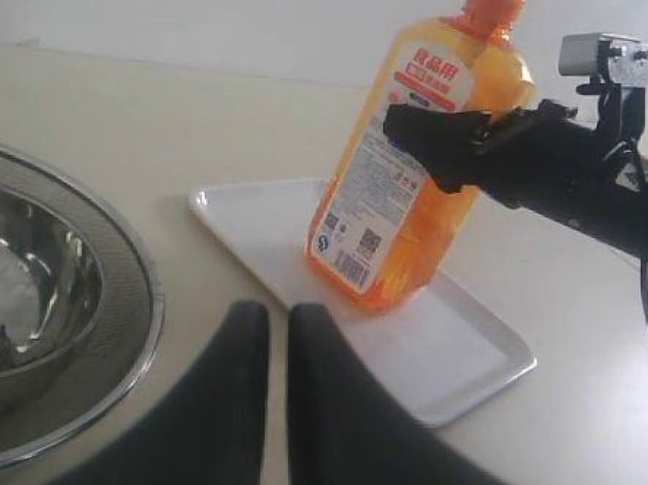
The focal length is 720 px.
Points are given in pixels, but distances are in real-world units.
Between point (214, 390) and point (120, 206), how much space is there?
0.448 meters

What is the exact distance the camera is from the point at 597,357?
619 mm

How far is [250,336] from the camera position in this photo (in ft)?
0.333

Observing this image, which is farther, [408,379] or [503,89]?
[408,379]

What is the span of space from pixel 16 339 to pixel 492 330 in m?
0.379

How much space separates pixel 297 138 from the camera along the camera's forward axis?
75.8 cm

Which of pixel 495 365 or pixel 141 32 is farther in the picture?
pixel 141 32

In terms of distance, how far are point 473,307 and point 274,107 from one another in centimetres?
34.3

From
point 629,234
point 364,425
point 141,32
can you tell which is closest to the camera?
point 364,425

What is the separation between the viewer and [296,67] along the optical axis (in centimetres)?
89.3

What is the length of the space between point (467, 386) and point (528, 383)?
6.3 centimetres

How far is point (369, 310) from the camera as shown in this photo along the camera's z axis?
1.702ft

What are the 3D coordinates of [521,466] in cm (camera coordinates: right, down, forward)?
(11.9, 13.5, 45.9)

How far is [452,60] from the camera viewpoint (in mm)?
401

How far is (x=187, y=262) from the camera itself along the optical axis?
0.489 m

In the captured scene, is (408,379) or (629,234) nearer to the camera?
(629,234)

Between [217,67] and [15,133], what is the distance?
32.9 cm

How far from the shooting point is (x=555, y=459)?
478 millimetres

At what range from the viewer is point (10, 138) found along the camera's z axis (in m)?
0.529

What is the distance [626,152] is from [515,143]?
0.055m

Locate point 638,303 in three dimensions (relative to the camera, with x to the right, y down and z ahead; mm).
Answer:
(315, 60, 752)

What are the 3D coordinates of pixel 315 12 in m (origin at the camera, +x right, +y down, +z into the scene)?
(-0.010, -0.276, 0.845)

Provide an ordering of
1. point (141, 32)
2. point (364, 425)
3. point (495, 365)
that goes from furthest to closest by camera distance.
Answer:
point (141, 32) → point (495, 365) → point (364, 425)
